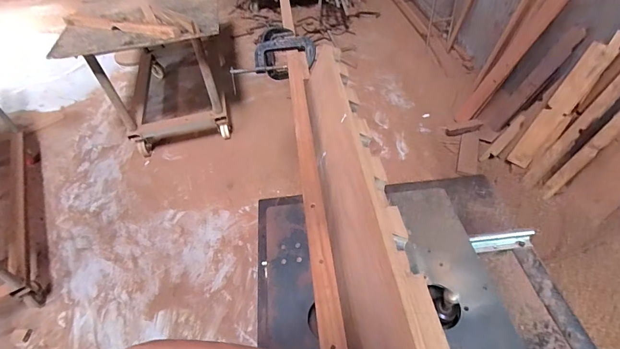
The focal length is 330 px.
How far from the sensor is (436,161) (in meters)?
1.85

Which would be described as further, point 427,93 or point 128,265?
point 427,93

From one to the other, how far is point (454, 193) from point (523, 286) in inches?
9.57

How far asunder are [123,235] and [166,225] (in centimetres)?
20.5

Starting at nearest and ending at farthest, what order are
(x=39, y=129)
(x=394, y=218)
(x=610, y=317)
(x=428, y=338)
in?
(x=428, y=338)
(x=394, y=218)
(x=610, y=317)
(x=39, y=129)

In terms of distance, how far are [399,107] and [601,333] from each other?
1.49 m

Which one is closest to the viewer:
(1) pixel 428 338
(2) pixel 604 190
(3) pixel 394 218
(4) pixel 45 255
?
(1) pixel 428 338

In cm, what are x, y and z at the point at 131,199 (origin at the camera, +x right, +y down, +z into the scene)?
(-97.2, 13.7, 180.7)

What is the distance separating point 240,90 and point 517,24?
69.15 inches

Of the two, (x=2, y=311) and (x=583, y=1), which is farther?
(x=583, y=1)

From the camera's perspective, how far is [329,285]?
52.0 centimetres

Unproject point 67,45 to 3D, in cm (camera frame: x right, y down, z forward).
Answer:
(-107.4, -57.1, 146.8)

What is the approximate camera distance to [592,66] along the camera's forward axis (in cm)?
139.8

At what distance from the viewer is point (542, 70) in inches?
67.28

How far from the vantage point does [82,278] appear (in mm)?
1481

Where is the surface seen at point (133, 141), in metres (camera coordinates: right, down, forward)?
(-1.045, -0.197, 1.959)

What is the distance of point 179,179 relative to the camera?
1873 millimetres

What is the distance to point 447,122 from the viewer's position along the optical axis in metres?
2.02

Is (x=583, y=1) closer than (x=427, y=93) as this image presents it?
Yes

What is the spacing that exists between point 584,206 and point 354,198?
149.5 centimetres

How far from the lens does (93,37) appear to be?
1.49 meters

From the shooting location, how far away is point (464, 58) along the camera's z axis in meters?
2.39

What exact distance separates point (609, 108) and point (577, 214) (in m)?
0.48
